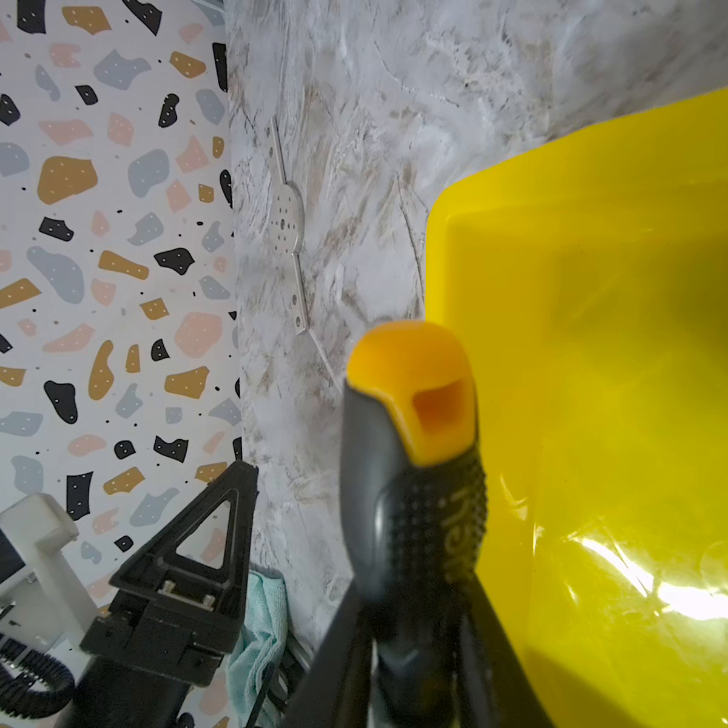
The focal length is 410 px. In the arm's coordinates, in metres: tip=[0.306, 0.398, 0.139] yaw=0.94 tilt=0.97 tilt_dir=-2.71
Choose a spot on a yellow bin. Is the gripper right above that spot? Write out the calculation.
Yellow bin: at (716, 286)
Where the gripper would land: (628, 481)
Gap right in the image ≈ 0.028 m
Gap up in the image ≈ 0.071 m
Image right, in the arm's axes = (cos(yaw), sin(yaw)) = (cos(0.94), sin(0.94)) = (0.590, 0.808)
Image up, in the arm's axes = (-sin(yaw), cos(yaw)) = (-0.808, 0.590)
Move = gap right · image right + gap up · image up = 0.028 · (0.590, 0.808) + 0.071 · (-0.808, 0.590) = (-0.041, 0.065) m
Target = tip + move = (0.306, 0.398) + (-0.041, 0.065) = (0.265, 0.463) m
Length of the move = √((-0.041)² + 0.065²) = 0.077 m
Lined up (within 0.02 m)? 0.077 ≥ 0.02, so no
